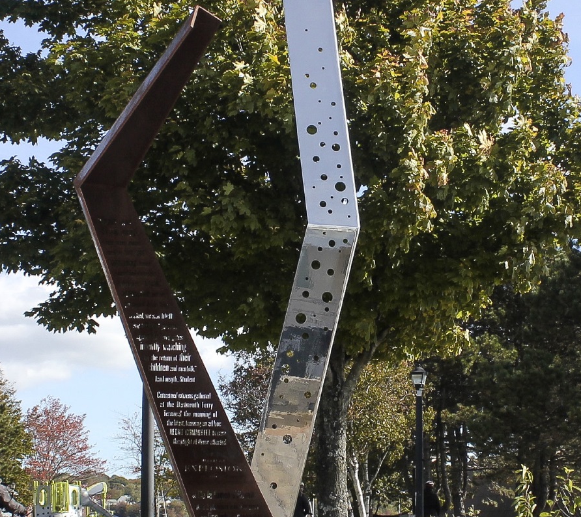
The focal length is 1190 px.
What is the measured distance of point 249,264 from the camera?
12504mm

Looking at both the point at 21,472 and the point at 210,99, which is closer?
the point at 210,99

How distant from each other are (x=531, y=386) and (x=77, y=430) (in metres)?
51.8

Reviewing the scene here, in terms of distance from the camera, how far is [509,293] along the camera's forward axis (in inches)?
1393

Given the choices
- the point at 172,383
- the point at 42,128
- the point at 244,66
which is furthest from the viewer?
the point at 42,128

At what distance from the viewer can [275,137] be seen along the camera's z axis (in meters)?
11.9

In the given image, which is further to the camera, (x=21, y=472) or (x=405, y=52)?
(x=21, y=472)

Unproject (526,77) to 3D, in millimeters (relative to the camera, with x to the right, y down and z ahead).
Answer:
(2511, -1930, 12657)

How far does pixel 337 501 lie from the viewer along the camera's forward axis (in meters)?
12.5

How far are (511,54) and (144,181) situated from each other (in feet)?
12.8

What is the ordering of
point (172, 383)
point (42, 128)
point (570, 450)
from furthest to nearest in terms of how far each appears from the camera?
1. point (570, 450)
2. point (42, 128)
3. point (172, 383)

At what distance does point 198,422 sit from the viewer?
5.03 metres

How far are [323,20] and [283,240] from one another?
6.13 m

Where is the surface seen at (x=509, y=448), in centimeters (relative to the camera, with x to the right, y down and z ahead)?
(606, 527, 3252)

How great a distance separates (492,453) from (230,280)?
79.6ft

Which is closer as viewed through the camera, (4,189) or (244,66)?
(244,66)

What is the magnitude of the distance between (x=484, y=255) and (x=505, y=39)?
2200 mm

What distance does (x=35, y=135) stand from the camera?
13.7 m

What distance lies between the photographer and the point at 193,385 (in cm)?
509

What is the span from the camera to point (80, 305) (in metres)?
13.3

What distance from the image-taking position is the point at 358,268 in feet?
38.1

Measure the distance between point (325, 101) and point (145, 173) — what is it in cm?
702

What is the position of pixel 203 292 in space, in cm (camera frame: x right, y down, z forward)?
(-90, 36, 1269)
